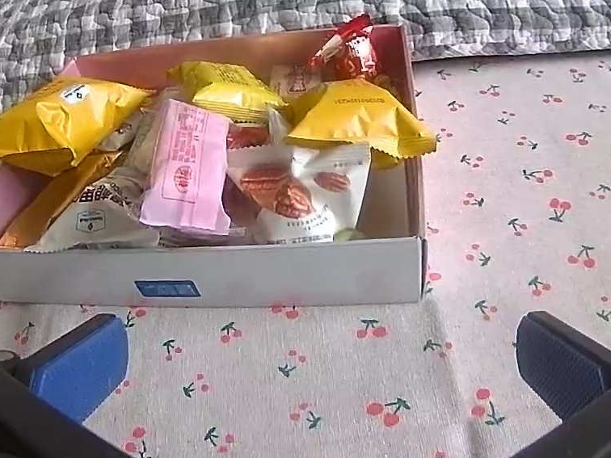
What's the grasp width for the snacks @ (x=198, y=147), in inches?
It's about 1.4 inches across.

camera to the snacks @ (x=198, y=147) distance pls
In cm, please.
About 28.1 centimeters from the camera.

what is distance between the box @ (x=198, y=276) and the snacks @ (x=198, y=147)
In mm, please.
62 millimeters

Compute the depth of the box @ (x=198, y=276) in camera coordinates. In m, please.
Approximately 0.281 meters.

